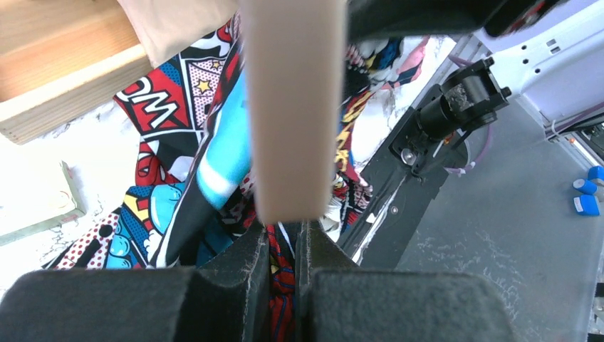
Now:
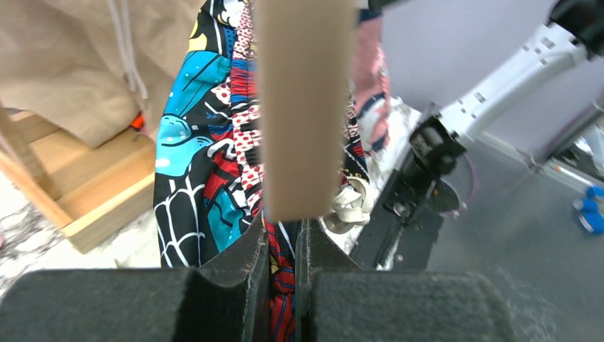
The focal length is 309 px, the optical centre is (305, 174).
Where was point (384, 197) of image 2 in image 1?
[393, 137]
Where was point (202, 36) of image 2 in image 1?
out of view
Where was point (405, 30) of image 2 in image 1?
out of view
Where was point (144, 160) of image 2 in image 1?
[108, 30]
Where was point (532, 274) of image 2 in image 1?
[514, 245]
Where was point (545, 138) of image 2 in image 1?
[576, 106]
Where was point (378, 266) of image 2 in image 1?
[371, 217]
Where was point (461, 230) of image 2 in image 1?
[462, 189]
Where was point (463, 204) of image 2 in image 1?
[472, 163]
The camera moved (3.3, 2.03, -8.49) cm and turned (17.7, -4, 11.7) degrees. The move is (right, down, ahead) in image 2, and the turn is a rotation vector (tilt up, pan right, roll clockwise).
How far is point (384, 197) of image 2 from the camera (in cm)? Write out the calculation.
Same point in image 1: (393, 137)
Lens distortion: small
With the camera's turn undone = (393, 137) rotated by (-17.7, 4, -11.7) degrees = (417, 213)
Disparity in x = 417 - 384 = 33 px
Pixels from centre = 417 - 305 = 112 px
Depth = (focal length * move right - pixels from centre * move ahead) / disparity = (309 * 3.3 - 112 * (-8.49)) / 33 = (1019.7 - (-950.88)) / 33 = 1970.58 / 33 = 59.7 cm
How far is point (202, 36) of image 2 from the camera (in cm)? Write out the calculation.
Same point in image 1: out of view, so can't triangulate
Estimated depth: about 20.7 cm
